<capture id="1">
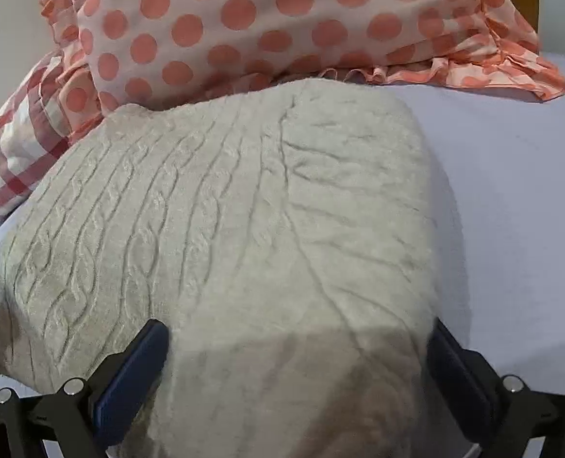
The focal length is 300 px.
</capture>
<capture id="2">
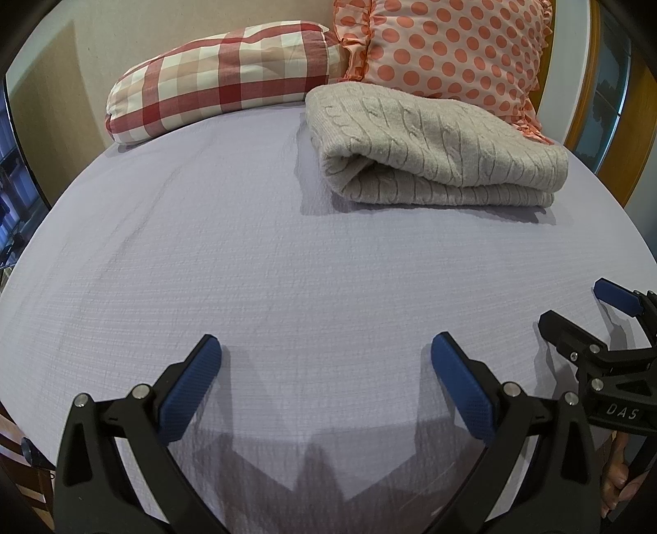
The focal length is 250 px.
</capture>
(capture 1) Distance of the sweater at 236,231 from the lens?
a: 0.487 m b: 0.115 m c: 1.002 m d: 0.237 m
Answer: b
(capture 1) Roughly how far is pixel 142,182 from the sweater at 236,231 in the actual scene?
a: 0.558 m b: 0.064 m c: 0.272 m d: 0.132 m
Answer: b
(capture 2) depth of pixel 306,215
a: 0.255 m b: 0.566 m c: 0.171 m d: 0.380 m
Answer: c
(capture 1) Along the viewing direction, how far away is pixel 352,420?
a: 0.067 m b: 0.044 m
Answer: a
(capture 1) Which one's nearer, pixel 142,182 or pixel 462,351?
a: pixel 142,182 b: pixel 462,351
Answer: b
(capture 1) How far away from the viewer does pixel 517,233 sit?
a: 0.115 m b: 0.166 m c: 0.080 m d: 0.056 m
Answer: a
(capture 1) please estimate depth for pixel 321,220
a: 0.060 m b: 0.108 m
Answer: b
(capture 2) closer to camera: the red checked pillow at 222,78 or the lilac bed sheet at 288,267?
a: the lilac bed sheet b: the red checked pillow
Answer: a
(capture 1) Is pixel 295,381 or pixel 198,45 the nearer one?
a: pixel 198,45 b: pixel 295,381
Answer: b
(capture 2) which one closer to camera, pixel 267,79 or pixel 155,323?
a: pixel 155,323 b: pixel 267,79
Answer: a
